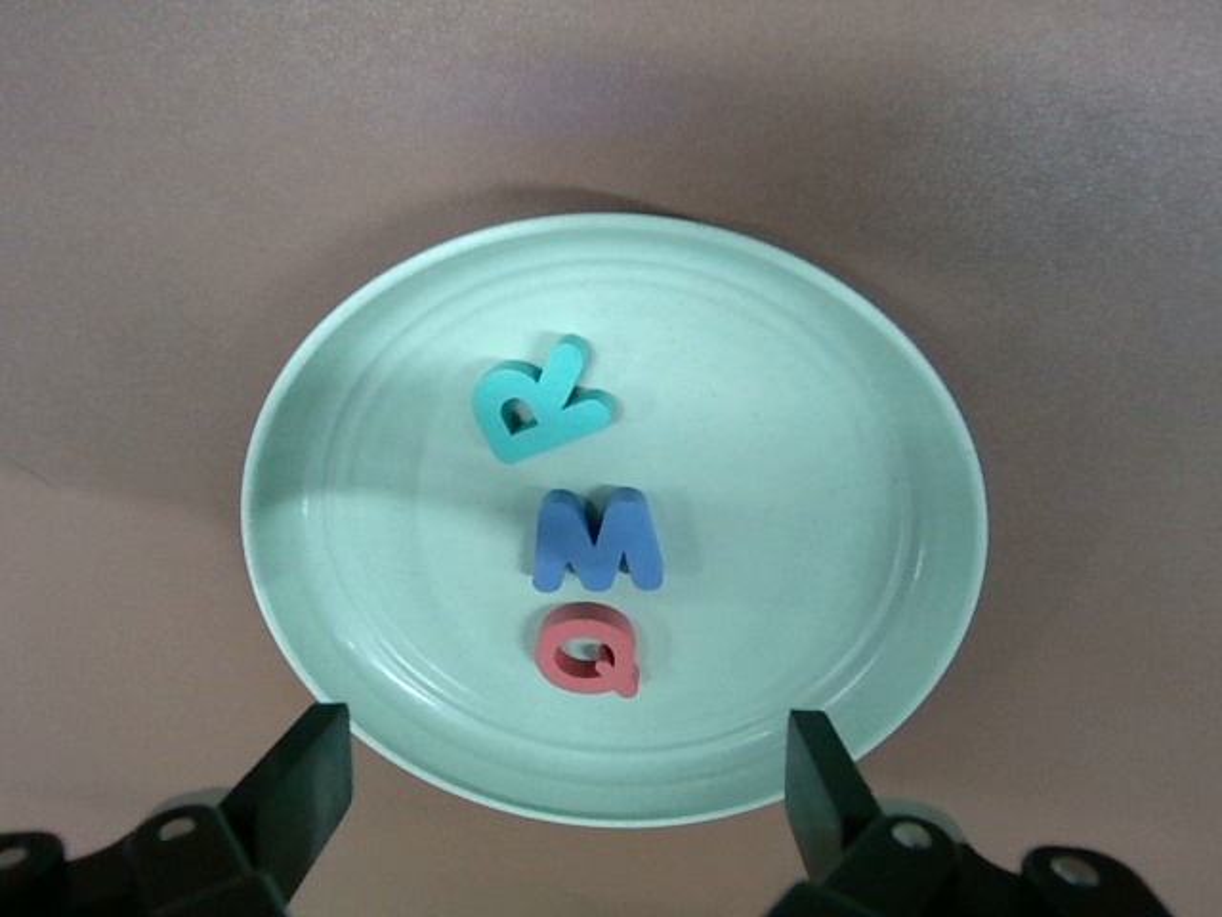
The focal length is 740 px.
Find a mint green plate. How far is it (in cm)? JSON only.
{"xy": [795, 447], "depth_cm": 20.5}
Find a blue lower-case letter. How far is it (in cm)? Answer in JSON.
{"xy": [625, 543], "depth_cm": 21.3}
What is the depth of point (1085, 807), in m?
0.279
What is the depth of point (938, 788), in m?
0.276
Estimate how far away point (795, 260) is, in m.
0.160
